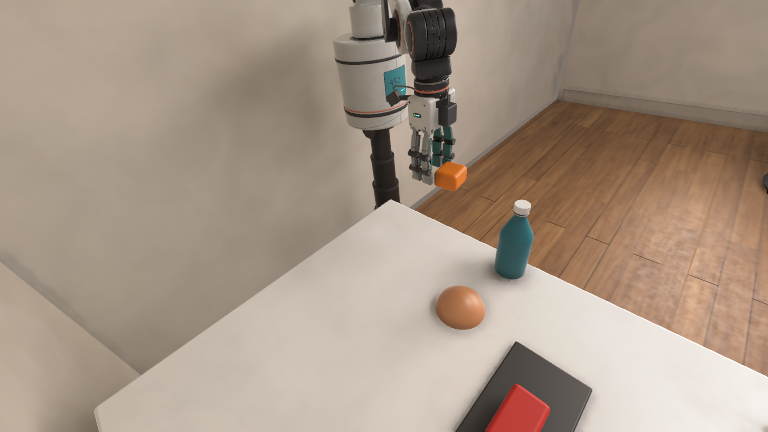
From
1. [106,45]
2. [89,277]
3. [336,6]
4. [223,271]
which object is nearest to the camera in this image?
[106,45]

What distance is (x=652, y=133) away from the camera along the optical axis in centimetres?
303.7

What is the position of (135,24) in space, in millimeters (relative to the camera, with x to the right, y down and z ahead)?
(-780, -601, 999)

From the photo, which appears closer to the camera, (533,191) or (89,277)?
(89,277)

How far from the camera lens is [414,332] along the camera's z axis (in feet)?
2.235

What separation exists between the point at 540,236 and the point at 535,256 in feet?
0.657

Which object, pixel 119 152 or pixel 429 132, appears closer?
pixel 429 132

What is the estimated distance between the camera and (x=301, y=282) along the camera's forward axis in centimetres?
82.5

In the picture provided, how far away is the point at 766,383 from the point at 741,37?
3664 mm

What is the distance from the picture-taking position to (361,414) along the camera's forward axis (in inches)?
22.36

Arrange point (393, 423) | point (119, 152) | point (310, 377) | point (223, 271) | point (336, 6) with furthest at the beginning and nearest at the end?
1. point (223, 271)
2. point (336, 6)
3. point (119, 152)
4. point (310, 377)
5. point (393, 423)

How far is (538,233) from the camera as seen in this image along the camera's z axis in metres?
2.160

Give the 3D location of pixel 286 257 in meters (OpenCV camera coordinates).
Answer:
(-0.554, 0.236, 1.808)

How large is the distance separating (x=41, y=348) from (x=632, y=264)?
2.590 meters

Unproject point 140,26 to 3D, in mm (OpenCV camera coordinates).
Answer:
(-772, -601, 1009)

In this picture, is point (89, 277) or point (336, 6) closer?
point (89, 277)

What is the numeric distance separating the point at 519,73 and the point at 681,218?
70.64 inches

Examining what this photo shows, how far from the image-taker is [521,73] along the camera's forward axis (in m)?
3.074

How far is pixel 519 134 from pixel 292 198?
2.602 m

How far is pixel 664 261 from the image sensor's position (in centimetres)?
187.3

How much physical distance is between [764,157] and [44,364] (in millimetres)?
4373

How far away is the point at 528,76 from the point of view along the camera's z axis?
10.540 ft

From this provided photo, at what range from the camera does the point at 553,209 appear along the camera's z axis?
233.5cm
